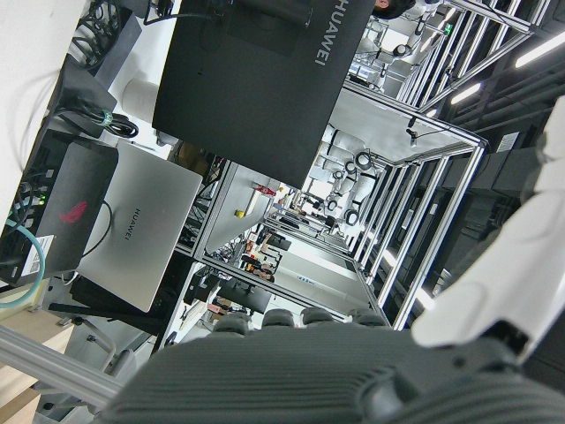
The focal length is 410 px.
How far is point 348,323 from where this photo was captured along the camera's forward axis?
13.2 cm

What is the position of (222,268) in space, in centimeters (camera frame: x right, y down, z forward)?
(-32.0, 28.0, 212.1)

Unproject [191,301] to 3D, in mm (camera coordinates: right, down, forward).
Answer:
(-478, 448, 2114)

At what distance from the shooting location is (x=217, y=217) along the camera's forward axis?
2.069 m

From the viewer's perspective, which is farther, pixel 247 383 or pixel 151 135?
pixel 151 135

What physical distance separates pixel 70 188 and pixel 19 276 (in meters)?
0.158

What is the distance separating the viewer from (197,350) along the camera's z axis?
0.362 ft

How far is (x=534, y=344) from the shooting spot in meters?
0.101

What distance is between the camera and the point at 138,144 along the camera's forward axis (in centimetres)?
96.1

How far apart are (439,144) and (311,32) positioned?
201.8cm

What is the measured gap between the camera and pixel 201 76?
716 mm

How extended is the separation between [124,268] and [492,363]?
0.841 meters

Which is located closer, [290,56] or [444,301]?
[444,301]

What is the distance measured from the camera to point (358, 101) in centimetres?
225.9

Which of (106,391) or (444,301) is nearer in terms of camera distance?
(444,301)

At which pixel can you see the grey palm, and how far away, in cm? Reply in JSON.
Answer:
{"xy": [291, 372], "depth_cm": 10.2}

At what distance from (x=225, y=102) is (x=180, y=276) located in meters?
1.571

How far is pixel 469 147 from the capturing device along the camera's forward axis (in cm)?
215.6
